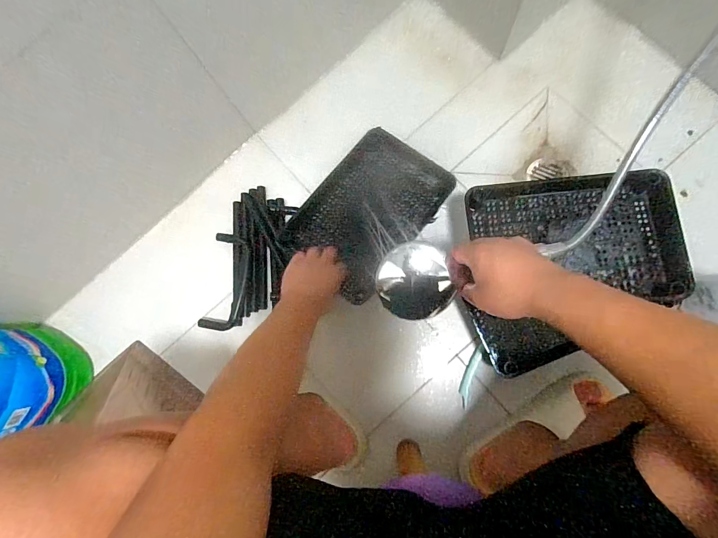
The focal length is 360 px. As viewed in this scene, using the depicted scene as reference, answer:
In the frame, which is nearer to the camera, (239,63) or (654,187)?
(654,187)

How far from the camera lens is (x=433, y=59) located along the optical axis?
794 mm

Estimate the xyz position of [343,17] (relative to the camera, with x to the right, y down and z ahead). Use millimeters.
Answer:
(-33, -517, 731)

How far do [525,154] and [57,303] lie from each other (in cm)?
104.6

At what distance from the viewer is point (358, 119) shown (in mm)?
808

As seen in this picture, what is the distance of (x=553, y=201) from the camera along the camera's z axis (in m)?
0.626

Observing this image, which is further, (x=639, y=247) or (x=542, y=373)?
(x=542, y=373)

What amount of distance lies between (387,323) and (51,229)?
66.7 centimetres

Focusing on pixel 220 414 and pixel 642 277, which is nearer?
pixel 220 414

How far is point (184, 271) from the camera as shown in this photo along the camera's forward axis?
0.828 m

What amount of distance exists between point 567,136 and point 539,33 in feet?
0.737

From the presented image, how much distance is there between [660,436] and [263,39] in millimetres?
811

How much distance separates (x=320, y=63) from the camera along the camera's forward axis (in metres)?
0.762

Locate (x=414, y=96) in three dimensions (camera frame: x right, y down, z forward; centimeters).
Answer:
(12.7, -39.5, 81.4)

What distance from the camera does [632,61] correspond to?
2.338ft

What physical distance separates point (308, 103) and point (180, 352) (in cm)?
60.4

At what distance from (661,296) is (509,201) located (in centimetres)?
28.5

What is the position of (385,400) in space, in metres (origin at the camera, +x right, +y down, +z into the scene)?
(0.053, 0.263, 0.713)

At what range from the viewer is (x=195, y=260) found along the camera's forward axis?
822mm

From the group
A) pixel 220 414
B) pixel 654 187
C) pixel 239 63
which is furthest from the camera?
pixel 239 63

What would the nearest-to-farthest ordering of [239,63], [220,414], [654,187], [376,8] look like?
[220,414]
[654,187]
[239,63]
[376,8]

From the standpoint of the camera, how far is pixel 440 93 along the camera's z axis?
806mm

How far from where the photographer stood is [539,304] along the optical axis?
0.346m
